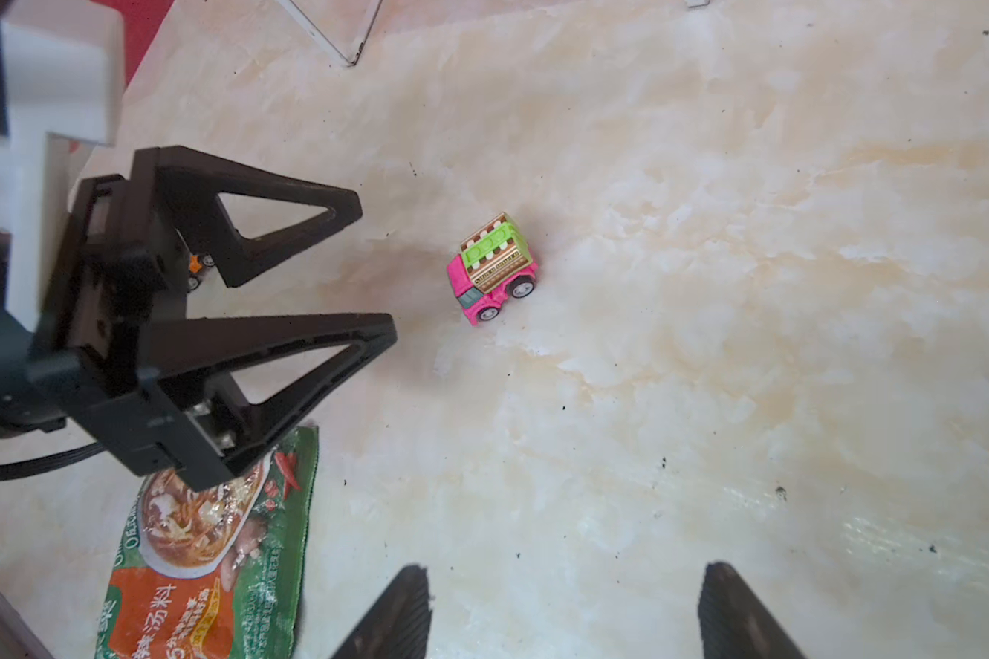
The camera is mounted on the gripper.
If the snack packet at (206, 576) were spun around to face directly away from the pink truck, which side of the picture would it be facing, right or left? Answer: Left
Turning the picture a quarter turn counterclockwise, is the pink truck then above or below the snack packet at (206, 576)? Answer: Above
